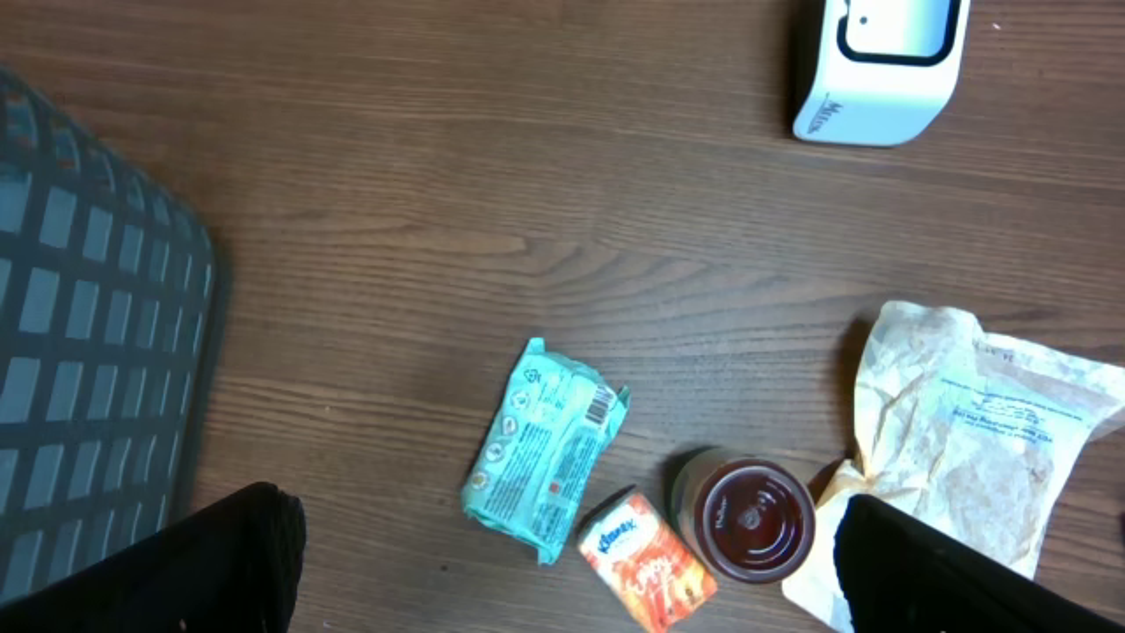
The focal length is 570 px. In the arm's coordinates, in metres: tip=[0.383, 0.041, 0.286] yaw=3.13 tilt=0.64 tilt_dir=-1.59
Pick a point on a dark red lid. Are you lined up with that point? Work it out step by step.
Dark red lid: at (756, 516)
Spot straight below the gripper: (558, 449)
Gap right in the picture: about 0.103 m
Gap up in the picture: about -0.031 m
Picture right, in the arm's axes = (cos(yaw), sin(yaw)) = (cos(3.13), sin(3.13)) = (-1.000, 0.012)
Picture up, in the arm's axes = (-sin(yaw), cos(yaw)) = (-0.012, -1.000)
Move = gap right * picture right + gap up * picture up = 0.103 * (-1.000, 0.012) + (-0.031) * (-0.012, -1.000) = (-0.103, 0.032) m
Target = tip + move = (0.383, 0.041) + (-0.103, 0.032) = (0.280, 0.073) m
Distance to move = sqrt((-0.103)^2 + 0.032^2) = 0.108 m
Lined up (within 0.02 m)? 0.108 >= 0.02, so no
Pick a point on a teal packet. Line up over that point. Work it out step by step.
Teal packet: at (559, 415)
Spot straight below the gripper: (558, 449)
Gap right in the picture: about 0.001 m
Gap up in the picture: about 0.021 m
Picture right, in the arm's axes = (cos(yaw), sin(yaw)) = (cos(3.13), sin(3.13)) = (-1.000, 0.012)
Picture up, in the arm's axes = (-sin(yaw), cos(yaw)) = (-0.012, -1.000)
Move = gap right * picture right + gap up * picture up = 0.001 * (-1.000, 0.012) + 0.021 * (-0.012, -1.000) = (-0.001, -0.021) m
Target = tip + move = (0.383, 0.041) + (-0.001, -0.021) = (0.382, 0.020) m
Distance to move = sqrt((-0.001)^2 + (-0.021)^2) = 0.021 m
Lined up before the move (within 0.02 m)? 0.021 >= 0.02, so no
